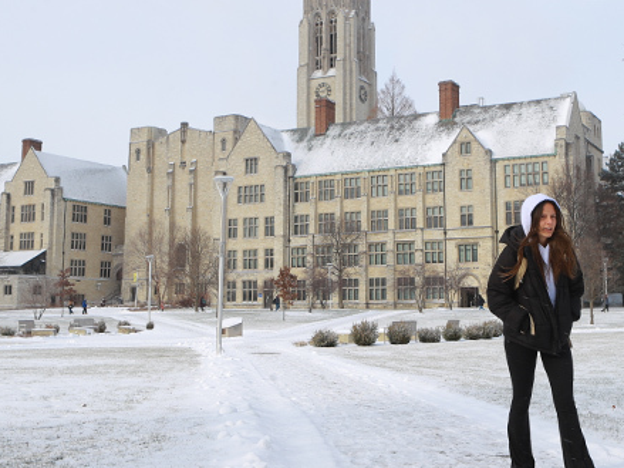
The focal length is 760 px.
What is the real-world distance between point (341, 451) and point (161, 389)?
5.47 m

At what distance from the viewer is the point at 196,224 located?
242ft

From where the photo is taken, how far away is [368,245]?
64379 millimetres

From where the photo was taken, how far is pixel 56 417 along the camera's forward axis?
27.1ft

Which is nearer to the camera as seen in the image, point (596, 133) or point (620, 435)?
point (620, 435)

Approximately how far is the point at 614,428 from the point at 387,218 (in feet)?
186

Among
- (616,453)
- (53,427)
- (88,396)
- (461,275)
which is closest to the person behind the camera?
(616,453)

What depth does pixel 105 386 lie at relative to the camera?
11604mm

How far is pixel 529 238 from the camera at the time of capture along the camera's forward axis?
5197 millimetres

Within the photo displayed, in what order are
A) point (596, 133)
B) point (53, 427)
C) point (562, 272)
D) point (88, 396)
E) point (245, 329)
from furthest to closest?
point (596, 133), point (245, 329), point (88, 396), point (53, 427), point (562, 272)

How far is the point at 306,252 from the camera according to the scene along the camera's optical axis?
67255 mm

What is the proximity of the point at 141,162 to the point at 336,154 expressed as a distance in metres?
23.2

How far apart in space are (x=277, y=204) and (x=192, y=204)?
34.6ft

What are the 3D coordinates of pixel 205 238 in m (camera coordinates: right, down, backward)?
(-9.79, 0.37, -69.55)

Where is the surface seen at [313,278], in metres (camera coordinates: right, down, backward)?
(0.12, 3.39, -58.45)

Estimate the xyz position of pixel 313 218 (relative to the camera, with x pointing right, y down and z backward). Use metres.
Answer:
(0.13, -1.41, -67.11)

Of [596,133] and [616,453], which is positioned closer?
[616,453]

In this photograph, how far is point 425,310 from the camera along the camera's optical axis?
5318cm

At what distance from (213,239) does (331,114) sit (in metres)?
16.6

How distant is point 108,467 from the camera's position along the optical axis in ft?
18.3

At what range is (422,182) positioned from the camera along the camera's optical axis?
62.6m

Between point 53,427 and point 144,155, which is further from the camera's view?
point 144,155

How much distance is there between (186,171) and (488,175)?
31316mm
